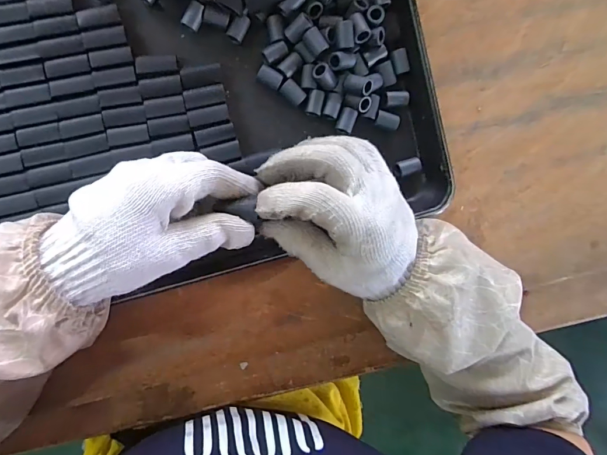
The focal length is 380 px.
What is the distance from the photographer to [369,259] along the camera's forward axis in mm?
251

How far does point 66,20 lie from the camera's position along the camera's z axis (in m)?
0.26

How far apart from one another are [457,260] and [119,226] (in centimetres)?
22.3

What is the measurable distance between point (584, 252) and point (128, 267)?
0.42 meters

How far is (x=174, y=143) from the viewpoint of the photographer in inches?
11.29

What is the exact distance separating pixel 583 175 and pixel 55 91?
1.557 ft

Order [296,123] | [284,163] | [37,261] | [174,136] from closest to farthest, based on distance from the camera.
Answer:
[37,261], [284,163], [174,136], [296,123]

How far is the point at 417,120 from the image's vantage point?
1.125 ft

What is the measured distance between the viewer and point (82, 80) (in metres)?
0.27

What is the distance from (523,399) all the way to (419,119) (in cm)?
24.8

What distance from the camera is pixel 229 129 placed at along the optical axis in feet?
0.97

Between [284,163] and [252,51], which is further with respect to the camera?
[252,51]

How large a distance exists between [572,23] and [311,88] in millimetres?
267

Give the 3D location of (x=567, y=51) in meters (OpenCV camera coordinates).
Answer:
(0.245, -0.167, 0.382)

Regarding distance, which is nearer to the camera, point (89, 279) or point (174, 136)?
point (89, 279)

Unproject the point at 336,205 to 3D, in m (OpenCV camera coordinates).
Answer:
(0.018, -0.014, 0.230)

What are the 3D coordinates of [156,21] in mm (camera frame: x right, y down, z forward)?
(-118, -164, 284)

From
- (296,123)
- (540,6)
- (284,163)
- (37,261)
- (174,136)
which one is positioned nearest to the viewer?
(37,261)

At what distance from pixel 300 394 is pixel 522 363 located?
0.22 meters

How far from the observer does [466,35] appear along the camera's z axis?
1.169ft

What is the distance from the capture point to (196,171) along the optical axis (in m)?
0.23

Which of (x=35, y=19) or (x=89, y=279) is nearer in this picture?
(x=89, y=279)

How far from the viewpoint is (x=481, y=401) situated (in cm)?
35.5
